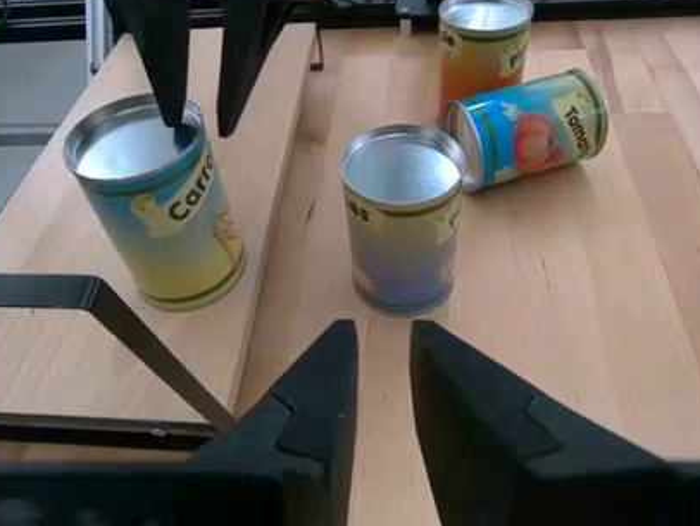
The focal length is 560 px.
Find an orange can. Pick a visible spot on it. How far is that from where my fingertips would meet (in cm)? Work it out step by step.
Where the fingertips would meet: pixel (390, 354), depth ≈ 10.9 cm
Orange can: pixel (485, 42), depth ≈ 39.1 cm
Forward = object depth − fingertip depth = 39.1 − 10.9 = 28.2 cm
Right of the fingertips ≈ 9.4 cm
Down from the fingertips ≈ -17.1 cm
Total distance = √(forward² + right² + down²) = √(28.2² + 9.4² + (-17.1)²) = 34.3 cm
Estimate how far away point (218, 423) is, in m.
0.262
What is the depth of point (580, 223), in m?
0.394
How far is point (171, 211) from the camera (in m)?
0.267
